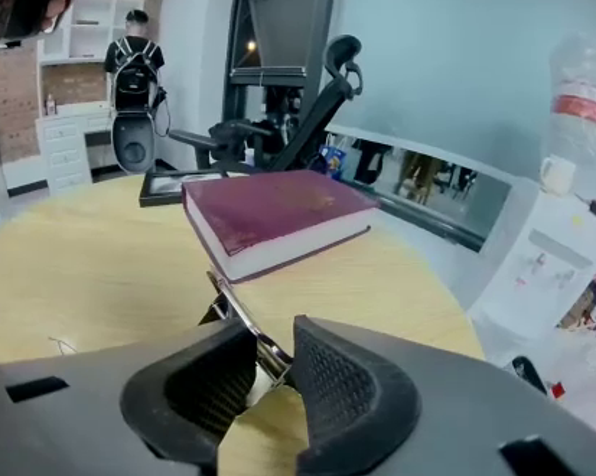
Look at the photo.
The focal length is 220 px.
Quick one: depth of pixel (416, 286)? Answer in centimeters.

Maybe 23.0 cm.

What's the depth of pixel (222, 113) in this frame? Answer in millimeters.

Roughly 1702 mm from the viewpoint.

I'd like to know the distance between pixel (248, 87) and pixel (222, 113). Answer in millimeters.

It comes to 333 mm.

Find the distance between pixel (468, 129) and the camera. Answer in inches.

34.6 in or so.

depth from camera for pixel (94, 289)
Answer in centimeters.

The camera is 15.2 cm from pixel (94, 289).

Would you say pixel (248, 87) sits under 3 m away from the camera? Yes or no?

Yes.

